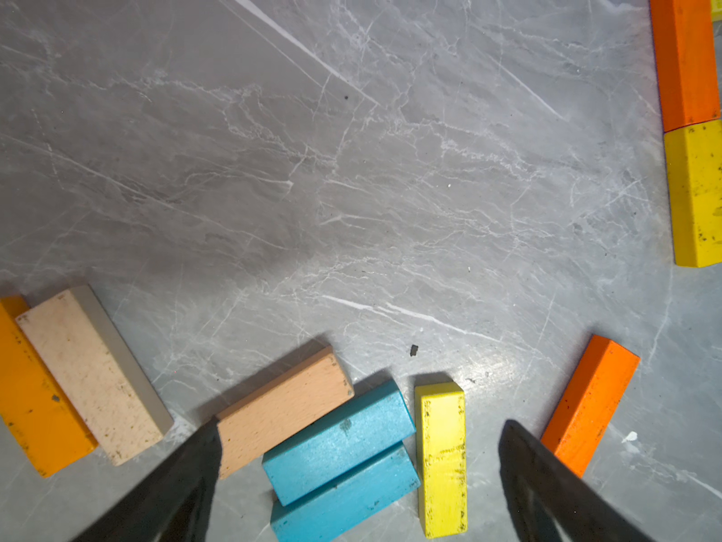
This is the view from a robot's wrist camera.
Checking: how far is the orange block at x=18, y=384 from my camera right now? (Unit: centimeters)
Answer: 15.6 cm.
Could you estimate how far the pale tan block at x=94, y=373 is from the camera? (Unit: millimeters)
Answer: 160 mm.
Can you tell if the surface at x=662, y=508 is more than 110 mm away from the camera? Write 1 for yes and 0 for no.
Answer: 1
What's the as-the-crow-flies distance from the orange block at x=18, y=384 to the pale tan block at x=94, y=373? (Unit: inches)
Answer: 1.4 in.
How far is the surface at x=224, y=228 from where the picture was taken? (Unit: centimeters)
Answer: 17.7 cm.
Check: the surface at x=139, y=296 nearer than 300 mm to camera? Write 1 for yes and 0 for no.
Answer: 1
